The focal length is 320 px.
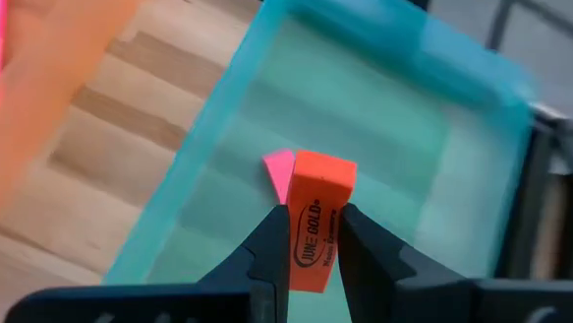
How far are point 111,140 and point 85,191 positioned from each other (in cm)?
3.7

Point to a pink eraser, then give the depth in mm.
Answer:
(277, 170), 227 mm

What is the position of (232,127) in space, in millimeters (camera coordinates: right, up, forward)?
(-40, 25, 234)

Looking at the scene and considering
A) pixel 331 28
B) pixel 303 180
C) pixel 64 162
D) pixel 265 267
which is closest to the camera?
pixel 265 267

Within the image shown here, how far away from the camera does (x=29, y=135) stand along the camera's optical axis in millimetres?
194

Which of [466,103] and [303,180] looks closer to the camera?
[303,180]

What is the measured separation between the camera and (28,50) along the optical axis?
21.3 cm

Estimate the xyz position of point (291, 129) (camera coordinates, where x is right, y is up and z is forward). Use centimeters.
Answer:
(0.4, 2.4, 24.4)

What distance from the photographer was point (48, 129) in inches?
8.09

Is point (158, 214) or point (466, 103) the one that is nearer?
point (158, 214)

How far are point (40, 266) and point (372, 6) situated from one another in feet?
0.897

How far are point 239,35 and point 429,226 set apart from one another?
0.213 meters

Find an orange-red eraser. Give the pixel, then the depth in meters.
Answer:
(315, 212), 0.099 meters

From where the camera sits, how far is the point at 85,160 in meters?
0.210

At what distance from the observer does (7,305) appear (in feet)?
0.612

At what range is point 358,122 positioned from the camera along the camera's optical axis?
0.840ft

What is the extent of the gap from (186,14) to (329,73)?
12.0 cm

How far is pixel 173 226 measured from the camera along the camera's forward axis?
0.214 m

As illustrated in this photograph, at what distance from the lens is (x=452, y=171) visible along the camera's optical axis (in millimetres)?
265
